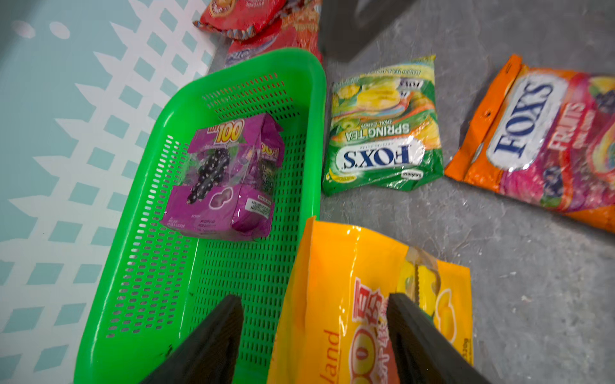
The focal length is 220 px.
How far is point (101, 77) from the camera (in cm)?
37.3
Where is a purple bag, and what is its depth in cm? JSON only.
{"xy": [221, 204], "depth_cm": 25.6}
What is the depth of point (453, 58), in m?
0.265
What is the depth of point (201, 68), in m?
0.534
